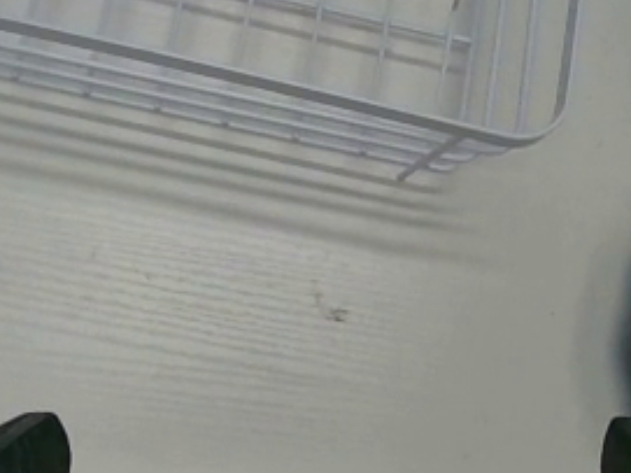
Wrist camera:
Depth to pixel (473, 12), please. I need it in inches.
17.7
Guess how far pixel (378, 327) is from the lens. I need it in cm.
41.0
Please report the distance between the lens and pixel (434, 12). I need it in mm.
449
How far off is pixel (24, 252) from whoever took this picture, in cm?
39.9
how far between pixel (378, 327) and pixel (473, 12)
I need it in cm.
16.2
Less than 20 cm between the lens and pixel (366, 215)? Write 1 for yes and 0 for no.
0
